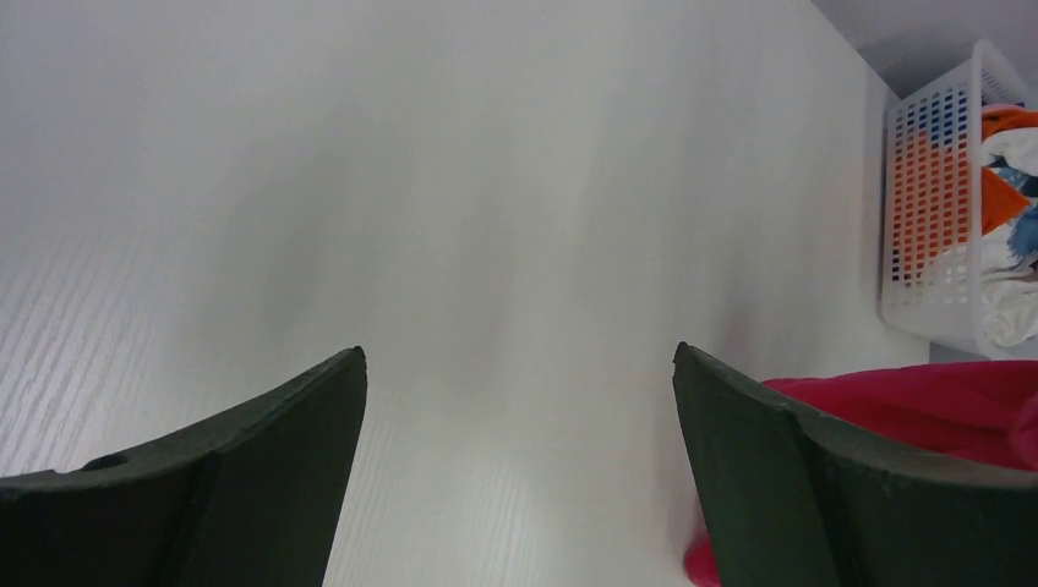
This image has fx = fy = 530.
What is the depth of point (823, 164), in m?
0.568
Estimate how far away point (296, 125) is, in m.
0.275
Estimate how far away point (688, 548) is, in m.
0.403
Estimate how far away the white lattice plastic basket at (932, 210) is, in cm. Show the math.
Physical size ≈ 30.9 cm
Edges: (948, 73), (960, 347)
Size in the image = sqrt((960 - 948)^2 + (347 - 73)^2) = 274 px
Distance from the camera = focal length * physical size / size in the image = 530 * 30.9 / 274 = 59.8 cm
